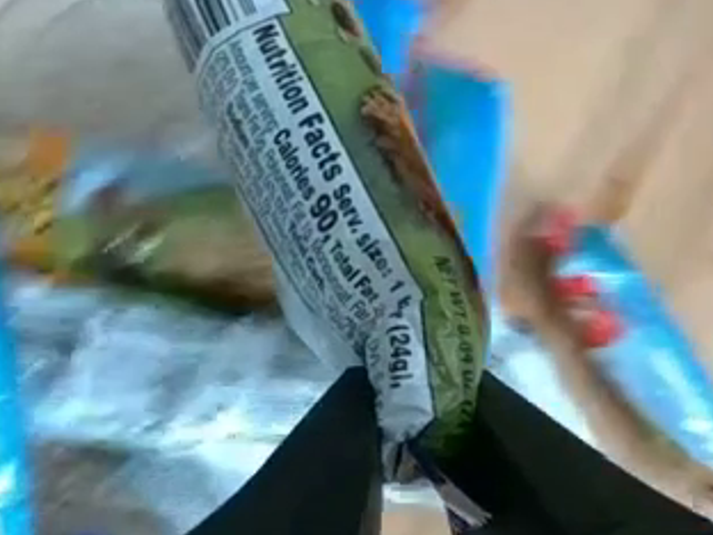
Operator: What depth would a depth sensor at the camera report for the white-and-green bar at (316, 174)? Answer in a sentence.
Robot: The white-and-green bar at (316, 174) has a depth from the camera of 10.1 cm.
Operator: point (252, 186) or point (140, 186) nearer to camera
Answer in a sentence.
Robot: Between point (252, 186) and point (140, 186), the one that comes first in depth is point (252, 186).
Operator: What's the difference between how far point (561, 51) is and how far point (394, 357) is from the camera? Answer in a sentence.
Robot: With point (394, 357) set to zero depth, point (561, 51) sits at 20.0 cm.
